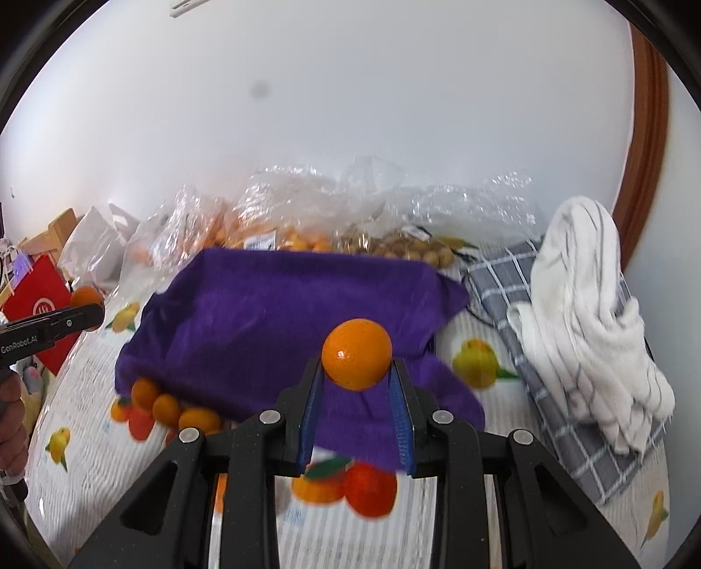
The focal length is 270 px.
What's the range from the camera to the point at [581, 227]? ~197 mm
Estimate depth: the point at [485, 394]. ~227 mm
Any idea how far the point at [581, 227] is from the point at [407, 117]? ~273 mm
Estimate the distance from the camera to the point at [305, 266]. ~341 mm
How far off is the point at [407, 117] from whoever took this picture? ~319 mm
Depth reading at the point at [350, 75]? ~287 mm
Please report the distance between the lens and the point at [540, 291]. ~256 mm
